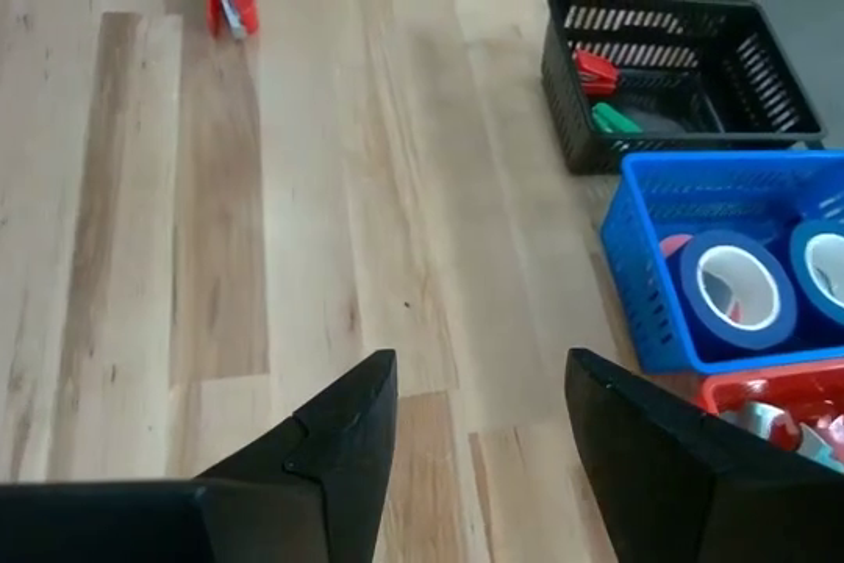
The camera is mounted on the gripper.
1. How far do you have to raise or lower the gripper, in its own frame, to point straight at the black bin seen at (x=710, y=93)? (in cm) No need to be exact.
6 centimetres up
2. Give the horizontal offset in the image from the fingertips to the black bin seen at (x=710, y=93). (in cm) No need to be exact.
18 centimetres to the right
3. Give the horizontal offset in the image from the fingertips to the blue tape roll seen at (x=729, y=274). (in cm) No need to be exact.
13 centimetres to the right
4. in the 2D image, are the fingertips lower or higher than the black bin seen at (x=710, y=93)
lower
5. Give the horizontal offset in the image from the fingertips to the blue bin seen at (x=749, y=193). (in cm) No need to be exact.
17 centimetres to the right
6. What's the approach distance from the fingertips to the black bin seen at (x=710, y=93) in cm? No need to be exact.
approximately 29 centimetres
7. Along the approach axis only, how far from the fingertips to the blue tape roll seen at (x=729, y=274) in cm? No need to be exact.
approximately 14 centimetres
